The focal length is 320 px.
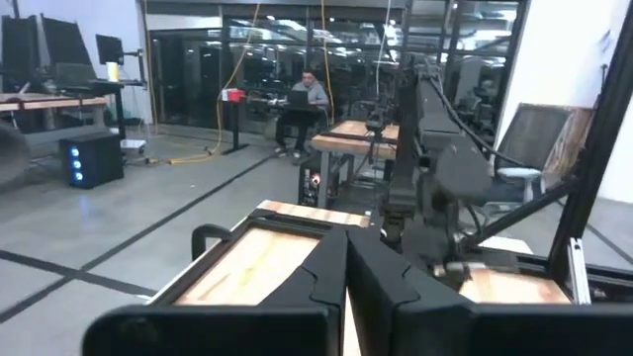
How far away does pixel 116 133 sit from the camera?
344.2 cm

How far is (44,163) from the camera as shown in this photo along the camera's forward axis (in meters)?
3.594

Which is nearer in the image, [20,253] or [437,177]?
[437,177]

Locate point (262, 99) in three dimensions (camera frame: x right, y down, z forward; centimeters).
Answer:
(-77.5, -113.3, 443.5)

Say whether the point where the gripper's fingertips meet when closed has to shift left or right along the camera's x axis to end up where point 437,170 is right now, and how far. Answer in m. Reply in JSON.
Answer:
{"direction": "right", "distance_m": 0.137}

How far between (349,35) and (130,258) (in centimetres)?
366.1

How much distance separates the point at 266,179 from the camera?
3.833m

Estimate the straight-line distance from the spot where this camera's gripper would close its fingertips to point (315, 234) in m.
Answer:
0.724

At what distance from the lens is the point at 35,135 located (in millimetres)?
3142

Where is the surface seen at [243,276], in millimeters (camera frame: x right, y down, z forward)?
(-153, 194, 653)

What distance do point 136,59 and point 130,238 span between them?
281.4 centimetres

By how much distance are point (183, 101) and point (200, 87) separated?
0.388m

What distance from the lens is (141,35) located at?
189.41 inches

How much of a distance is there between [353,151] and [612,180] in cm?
304.8

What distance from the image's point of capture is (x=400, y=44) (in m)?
4.085

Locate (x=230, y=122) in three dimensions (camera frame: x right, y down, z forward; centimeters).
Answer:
(-135.7, -91.5, 495.8)

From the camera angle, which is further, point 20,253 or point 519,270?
point 20,253

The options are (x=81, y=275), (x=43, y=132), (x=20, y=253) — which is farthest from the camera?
(x=43, y=132)

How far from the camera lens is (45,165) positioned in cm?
360.1

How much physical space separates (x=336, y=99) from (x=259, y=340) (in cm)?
452.5

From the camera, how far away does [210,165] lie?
165.77 inches

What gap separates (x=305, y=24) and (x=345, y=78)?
929 mm

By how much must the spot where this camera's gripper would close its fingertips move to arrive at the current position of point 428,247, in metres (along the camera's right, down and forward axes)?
(0.141, 0.072, 0.327)

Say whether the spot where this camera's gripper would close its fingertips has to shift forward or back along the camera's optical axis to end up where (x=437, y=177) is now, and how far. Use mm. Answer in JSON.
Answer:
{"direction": "forward", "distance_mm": 283}

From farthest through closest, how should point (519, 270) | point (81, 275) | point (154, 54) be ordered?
point (154, 54) > point (81, 275) > point (519, 270)

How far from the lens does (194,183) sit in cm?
358.6

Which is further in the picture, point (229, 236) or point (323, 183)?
point (323, 183)
